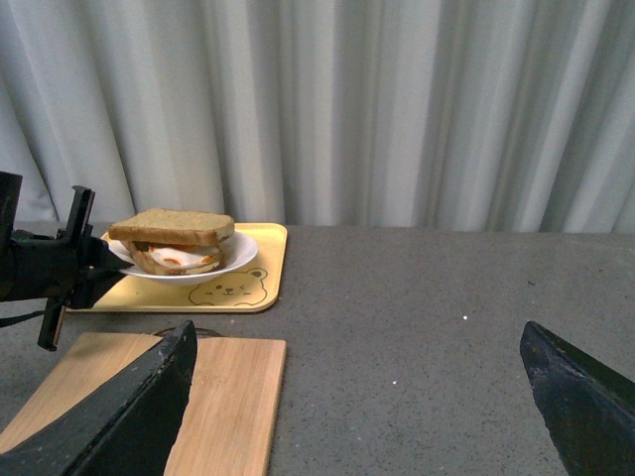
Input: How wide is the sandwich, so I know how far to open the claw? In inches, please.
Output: 5.0 inches
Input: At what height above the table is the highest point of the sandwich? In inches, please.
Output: 4.3 inches
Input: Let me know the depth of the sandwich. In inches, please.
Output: 19.2 inches
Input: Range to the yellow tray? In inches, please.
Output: 21.8 inches
